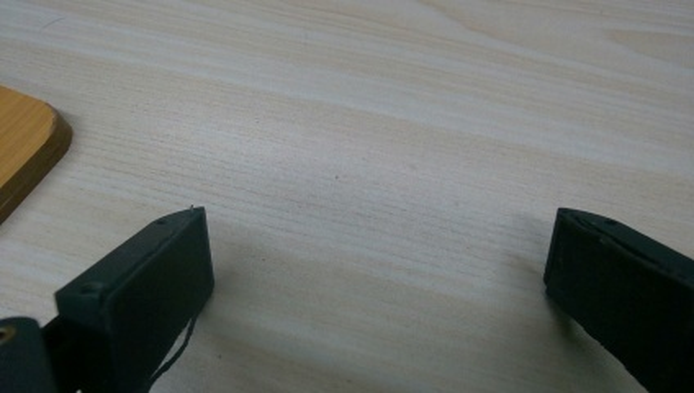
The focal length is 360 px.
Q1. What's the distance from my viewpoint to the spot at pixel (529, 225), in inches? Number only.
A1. 4.2

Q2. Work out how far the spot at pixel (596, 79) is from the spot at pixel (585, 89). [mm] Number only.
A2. 8

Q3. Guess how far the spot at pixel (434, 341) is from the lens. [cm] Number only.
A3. 9.2

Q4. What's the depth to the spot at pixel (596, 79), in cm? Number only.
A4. 13.3

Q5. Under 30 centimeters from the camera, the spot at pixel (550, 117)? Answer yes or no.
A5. yes

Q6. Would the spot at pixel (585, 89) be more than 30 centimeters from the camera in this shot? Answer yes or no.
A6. no

